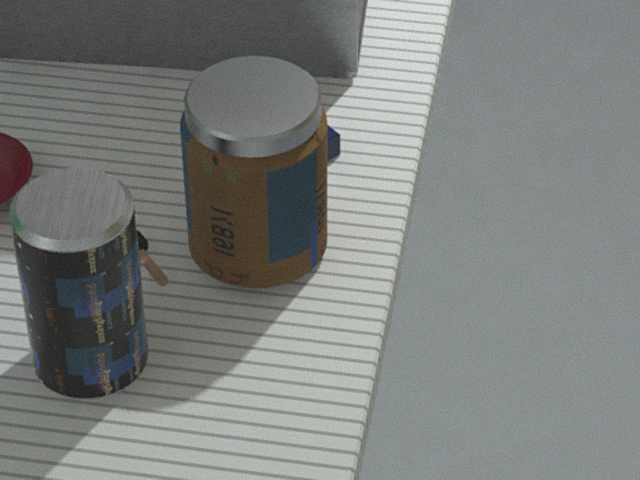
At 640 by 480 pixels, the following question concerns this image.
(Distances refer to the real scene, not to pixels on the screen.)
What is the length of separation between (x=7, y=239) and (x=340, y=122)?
0.23 meters

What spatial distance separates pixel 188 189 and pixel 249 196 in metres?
0.05

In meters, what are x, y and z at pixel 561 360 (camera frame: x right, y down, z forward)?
(0.272, 0.136, 2.059)

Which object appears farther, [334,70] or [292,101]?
[334,70]

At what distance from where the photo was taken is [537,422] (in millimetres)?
1991

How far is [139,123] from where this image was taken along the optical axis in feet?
3.96

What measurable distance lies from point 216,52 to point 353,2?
0.11 meters

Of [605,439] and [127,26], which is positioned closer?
[127,26]

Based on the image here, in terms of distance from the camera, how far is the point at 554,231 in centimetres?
221.6

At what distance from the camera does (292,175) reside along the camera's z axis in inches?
40.67

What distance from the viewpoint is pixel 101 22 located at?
121.8cm

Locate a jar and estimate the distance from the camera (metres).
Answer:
(255, 171), 1.022 metres

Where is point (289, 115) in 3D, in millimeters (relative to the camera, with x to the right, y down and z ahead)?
(-17, -70, 1026)

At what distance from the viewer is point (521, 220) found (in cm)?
223.1

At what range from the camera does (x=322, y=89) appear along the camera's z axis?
1.23 metres

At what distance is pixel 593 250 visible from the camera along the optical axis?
2191mm

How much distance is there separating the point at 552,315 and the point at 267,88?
112.2 centimetres
